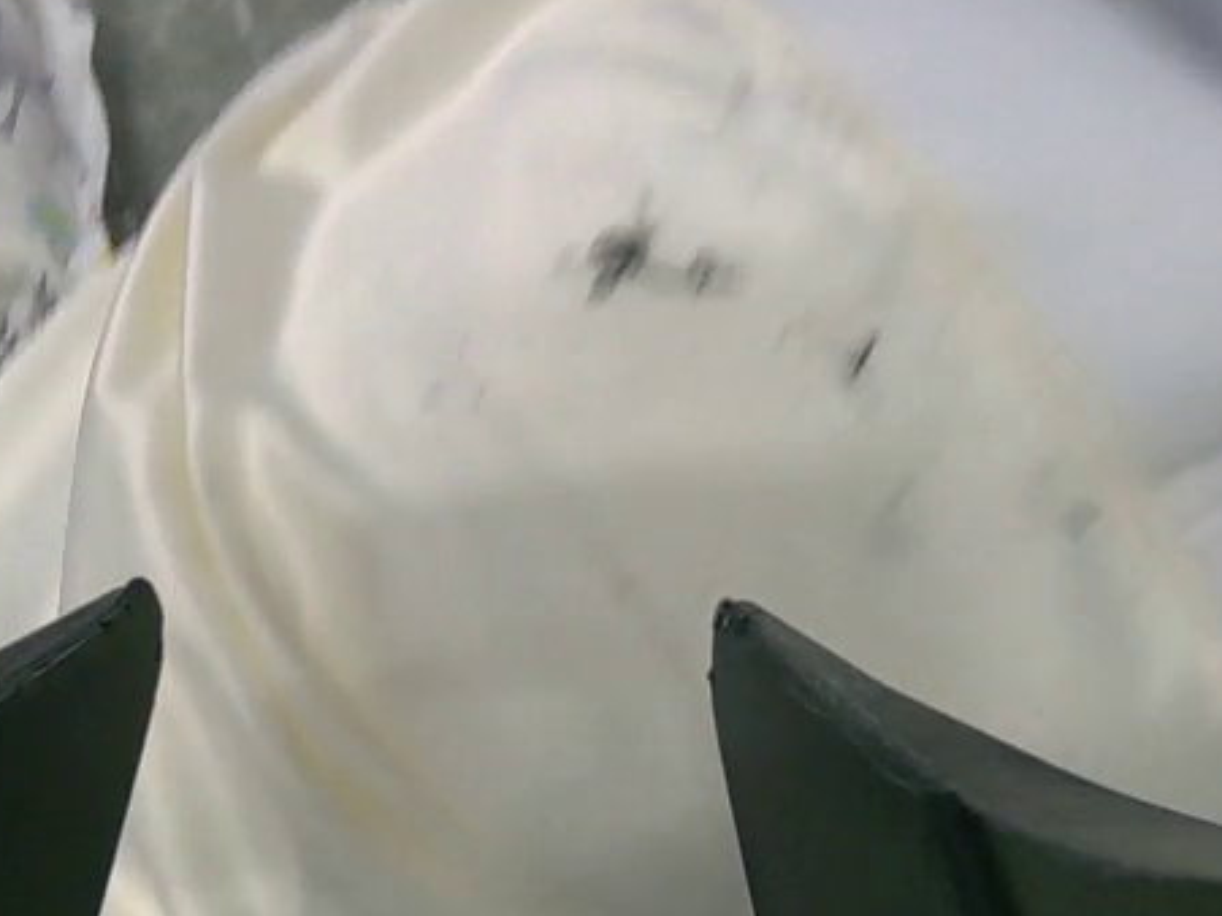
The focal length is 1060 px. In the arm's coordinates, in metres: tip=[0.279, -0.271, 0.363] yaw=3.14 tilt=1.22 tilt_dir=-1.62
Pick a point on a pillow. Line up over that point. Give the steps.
Pillow: pixel (1169, 220)
Going straight down, the gripper lands at: (368, 774)
Error right in the image ≈ 0.124 m
Error up in the image ≈ 0.071 m
Image right, in the arm's axes = (cos(yaw), sin(yaw)) = (cos(3.14), sin(3.14)) = (-1.000, 0.002)
Image up, in the arm's axes = (-sin(yaw), cos(yaw)) = (-0.002, -1.000)
Move = error right × image right + error up × image up = 0.124 × (-1.000, 0.002) + 0.071 × (-0.002, -1.000) = (-0.124, -0.071) m
New position = tip + move = (0.279, -0.271) + (-0.124, -0.071) = (0.155, -0.342) m
Length of the move = √((-0.124)² + (-0.071)²) = 0.143 m
Lined up to begin with (within 0.02 m)? 0.143 ≥ 0.02, so no
